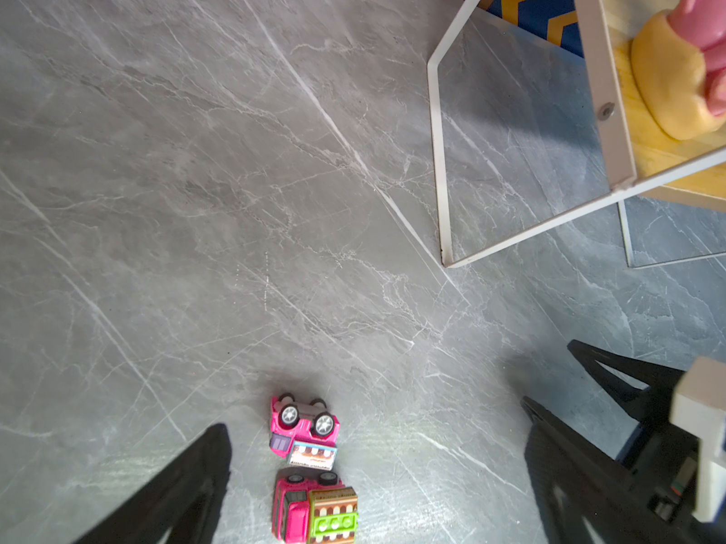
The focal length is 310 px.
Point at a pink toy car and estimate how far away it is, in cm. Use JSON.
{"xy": [306, 427], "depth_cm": 19.3}
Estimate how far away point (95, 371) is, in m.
0.180
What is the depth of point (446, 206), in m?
0.295
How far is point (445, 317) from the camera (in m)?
0.276
